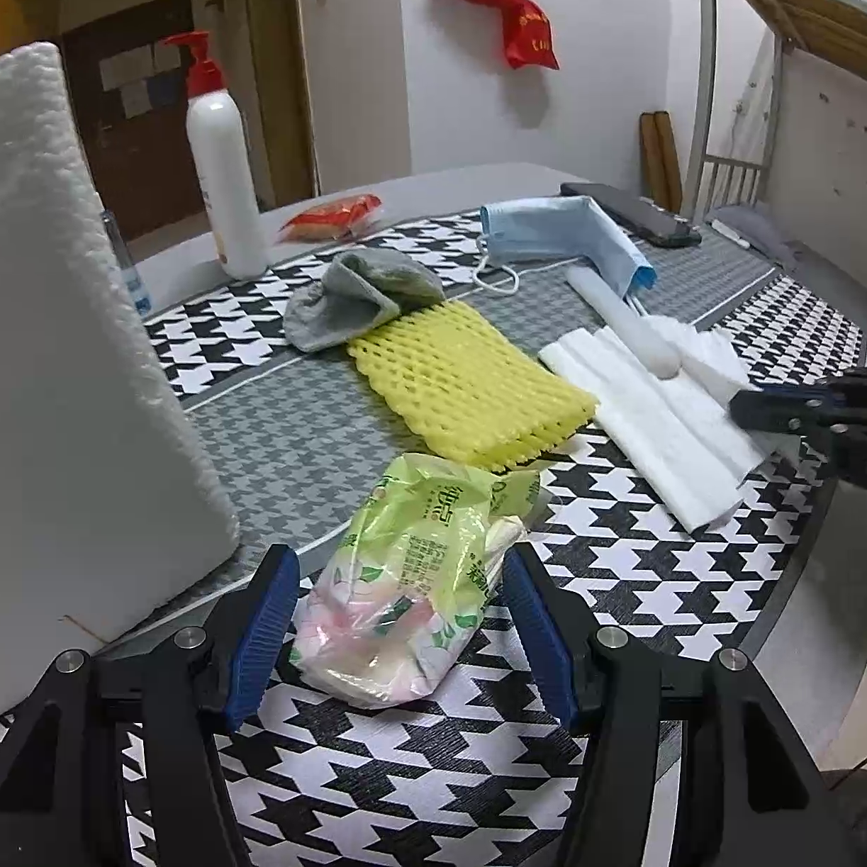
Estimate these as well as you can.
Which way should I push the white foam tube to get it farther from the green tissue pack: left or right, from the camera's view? right
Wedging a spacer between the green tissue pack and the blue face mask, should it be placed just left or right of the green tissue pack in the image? right
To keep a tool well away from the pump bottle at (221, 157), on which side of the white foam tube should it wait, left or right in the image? right
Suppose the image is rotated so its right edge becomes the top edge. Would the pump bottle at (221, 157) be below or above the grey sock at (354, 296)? below
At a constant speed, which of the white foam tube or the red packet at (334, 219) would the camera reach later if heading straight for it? the red packet
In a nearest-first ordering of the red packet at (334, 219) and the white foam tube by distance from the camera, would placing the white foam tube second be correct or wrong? wrong
